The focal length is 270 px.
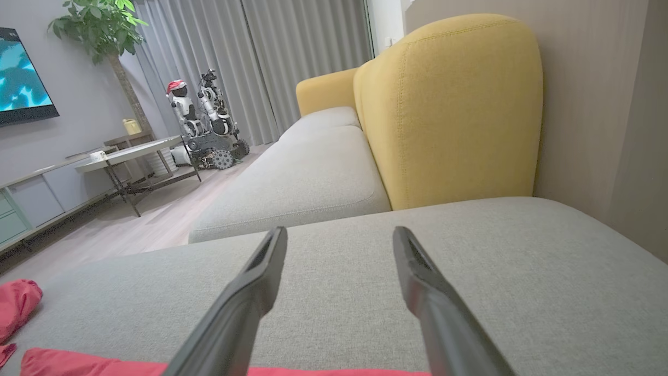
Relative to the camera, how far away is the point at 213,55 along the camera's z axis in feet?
11.596

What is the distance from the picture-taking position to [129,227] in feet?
6.074

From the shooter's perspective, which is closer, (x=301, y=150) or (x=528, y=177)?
(x=528, y=177)

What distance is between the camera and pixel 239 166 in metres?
2.865

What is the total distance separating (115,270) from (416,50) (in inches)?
28.49

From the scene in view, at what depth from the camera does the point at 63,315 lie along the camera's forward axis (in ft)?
1.319

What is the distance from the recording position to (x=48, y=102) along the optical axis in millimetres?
2307

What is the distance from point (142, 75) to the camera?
359.6 centimetres

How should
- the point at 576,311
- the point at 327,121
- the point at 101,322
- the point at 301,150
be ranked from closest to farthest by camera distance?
1. the point at 576,311
2. the point at 101,322
3. the point at 301,150
4. the point at 327,121

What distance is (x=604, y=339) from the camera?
0.212m

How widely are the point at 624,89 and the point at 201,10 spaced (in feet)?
13.498

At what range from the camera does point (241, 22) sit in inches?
133.60

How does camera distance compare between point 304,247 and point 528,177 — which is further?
point 528,177

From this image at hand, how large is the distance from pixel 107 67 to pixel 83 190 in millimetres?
1700

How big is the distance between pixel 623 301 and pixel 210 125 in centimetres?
328.7

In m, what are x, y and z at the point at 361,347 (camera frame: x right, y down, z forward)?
(0.027, 0.155, 0.249)

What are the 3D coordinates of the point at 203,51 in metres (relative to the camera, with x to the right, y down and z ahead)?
(-1.638, -1.709, 3.524)

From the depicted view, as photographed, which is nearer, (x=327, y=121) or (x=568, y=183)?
(x=568, y=183)

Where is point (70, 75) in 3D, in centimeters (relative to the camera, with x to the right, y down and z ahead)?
(-254.5, -109.2, 261.7)

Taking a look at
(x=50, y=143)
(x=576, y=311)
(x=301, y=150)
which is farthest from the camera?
(x=50, y=143)

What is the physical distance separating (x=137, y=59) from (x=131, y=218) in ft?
8.516

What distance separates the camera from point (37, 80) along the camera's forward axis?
2243 millimetres

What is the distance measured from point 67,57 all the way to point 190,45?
1.294m
